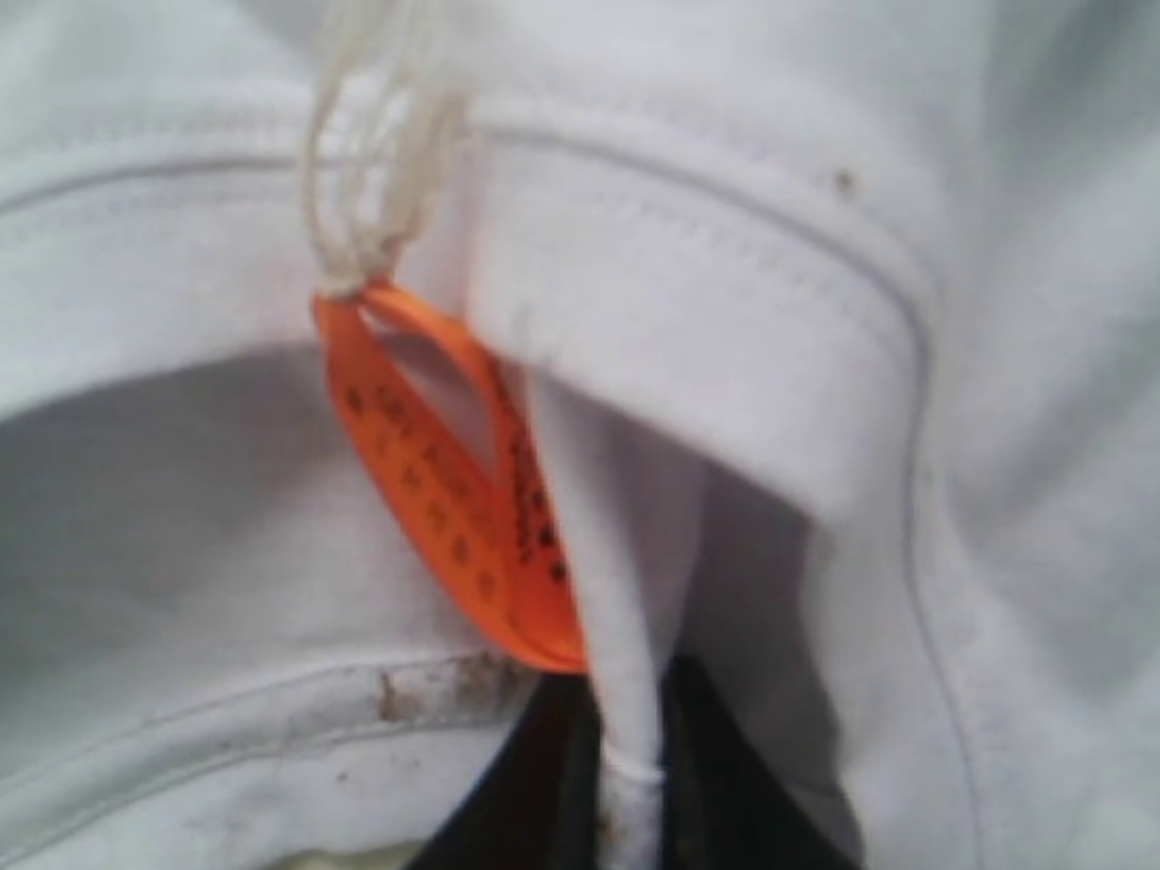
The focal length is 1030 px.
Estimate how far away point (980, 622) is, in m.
0.126
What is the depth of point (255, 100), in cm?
10.7
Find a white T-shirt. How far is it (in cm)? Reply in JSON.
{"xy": [1036, 201], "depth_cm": 11.4}
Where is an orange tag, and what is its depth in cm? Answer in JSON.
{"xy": [485, 531], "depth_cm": 10.8}
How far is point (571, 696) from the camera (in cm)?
10.4
